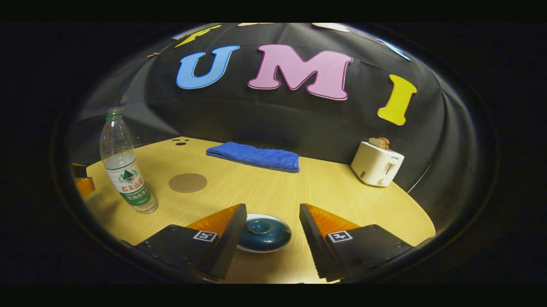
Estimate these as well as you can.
How much distance separates the camera from the surface at (373,226), in inches? A rough figure will do.
Answer: 3 inches
How much distance separates the camera from the surface at (224,148), in inches? A rough figure will do.
Answer: 19 inches
How much distance separates the camera from the surface at (270,101), in inches? A rough figure will do.
Answer: 20 inches
How much distance separates the camera from the surface at (354,105), in inches? A rough figure will do.
Answer: 17 inches
How much distance separates the camera from the surface at (366,121), in inches? A rough figure will do.
Answer: 18 inches
How much distance separates the camera from the surface at (248,244), in inches? A rough figure will do.
Answer: 4 inches
how far away is the surface at (233,58) from the camera in this shot
Use inches. A rough figure will do.
Answer: 16 inches
